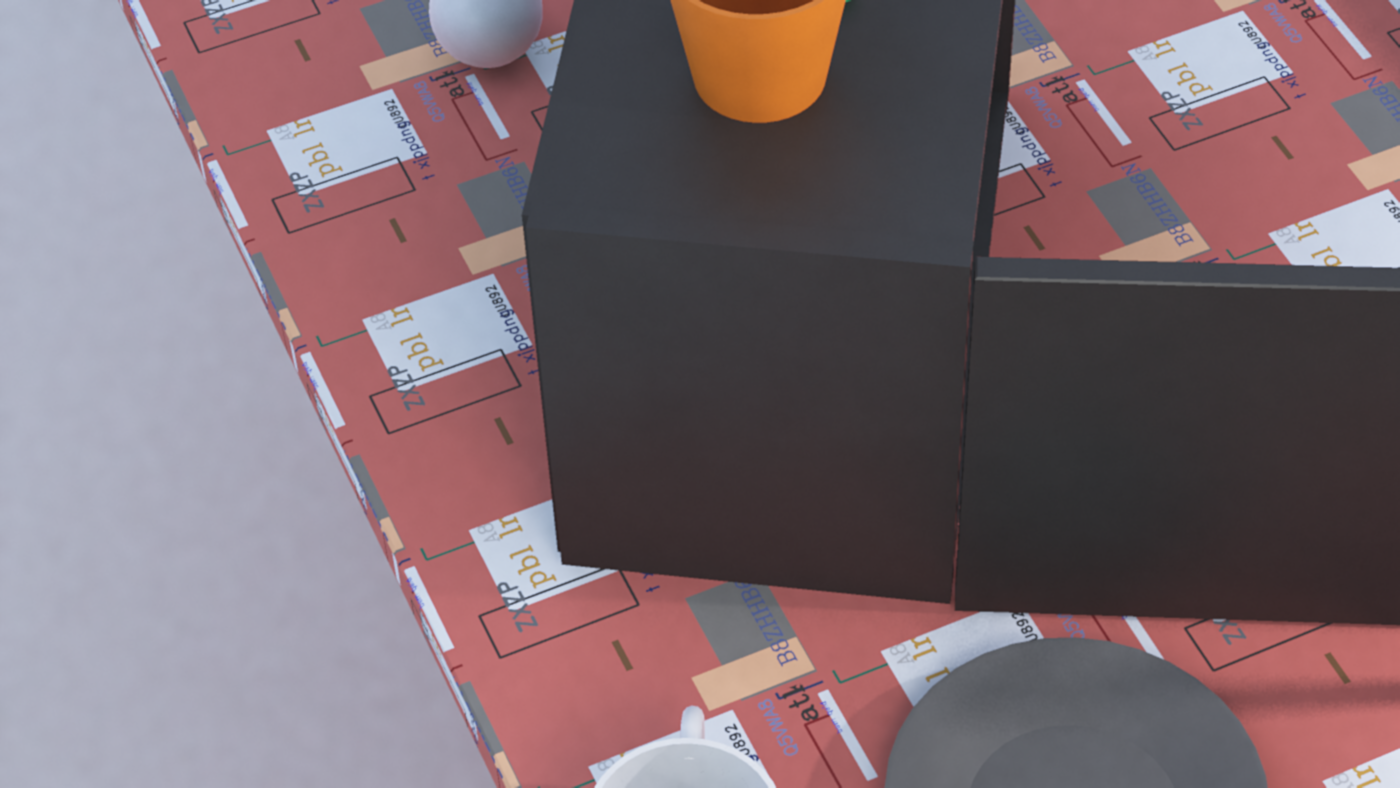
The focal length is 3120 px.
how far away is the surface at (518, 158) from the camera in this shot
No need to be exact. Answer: 181 cm or so.
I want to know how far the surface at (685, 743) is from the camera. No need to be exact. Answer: I'd estimate 145 cm.
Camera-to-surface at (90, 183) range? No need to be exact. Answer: It's 277 cm away.
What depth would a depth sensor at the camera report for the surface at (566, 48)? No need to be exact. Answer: Roughly 149 cm from the viewpoint.
